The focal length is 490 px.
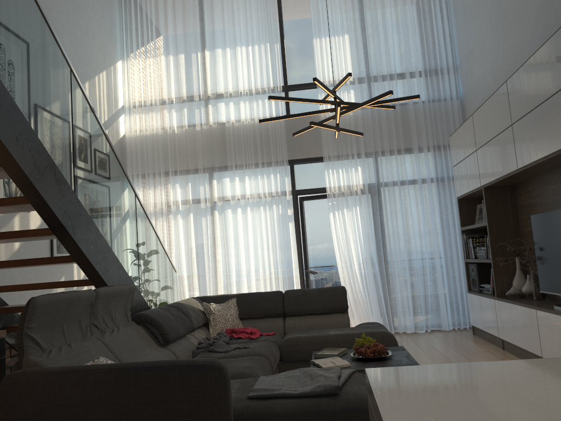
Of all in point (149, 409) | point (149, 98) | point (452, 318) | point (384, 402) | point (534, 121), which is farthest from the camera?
point (149, 98)

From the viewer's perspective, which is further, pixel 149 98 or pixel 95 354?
pixel 149 98

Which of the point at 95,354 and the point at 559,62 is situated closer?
the point at 95,354

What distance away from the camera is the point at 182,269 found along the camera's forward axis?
22.3 feet

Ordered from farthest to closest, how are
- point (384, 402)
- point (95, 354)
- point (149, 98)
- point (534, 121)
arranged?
point (149, 98), point (534, 121), point (95, 354), point (384, 402)

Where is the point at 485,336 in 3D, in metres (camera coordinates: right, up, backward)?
(2.32, -1.42, -5.49)

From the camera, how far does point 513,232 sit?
5.05 metres

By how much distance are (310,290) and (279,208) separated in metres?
1.89

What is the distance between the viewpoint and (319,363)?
10.8 ft

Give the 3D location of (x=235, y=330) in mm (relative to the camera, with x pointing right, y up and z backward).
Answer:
(-412, -1110, -4483)

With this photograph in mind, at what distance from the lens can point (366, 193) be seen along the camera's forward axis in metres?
6.53

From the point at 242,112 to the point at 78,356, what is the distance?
492 centimetres

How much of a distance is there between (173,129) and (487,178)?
4.29 metres

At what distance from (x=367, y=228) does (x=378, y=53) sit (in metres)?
2.43

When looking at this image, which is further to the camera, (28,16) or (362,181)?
(362,181)

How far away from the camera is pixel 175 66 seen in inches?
273

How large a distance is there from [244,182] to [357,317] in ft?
7.72

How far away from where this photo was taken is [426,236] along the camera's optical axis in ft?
21.2

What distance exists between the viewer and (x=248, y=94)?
6851mm

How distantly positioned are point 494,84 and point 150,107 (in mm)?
4543

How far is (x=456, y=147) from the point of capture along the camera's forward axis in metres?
5.91

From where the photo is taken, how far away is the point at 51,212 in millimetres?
2873

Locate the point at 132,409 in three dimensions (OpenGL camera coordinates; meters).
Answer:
(-0.65, -0.87, -2.13)
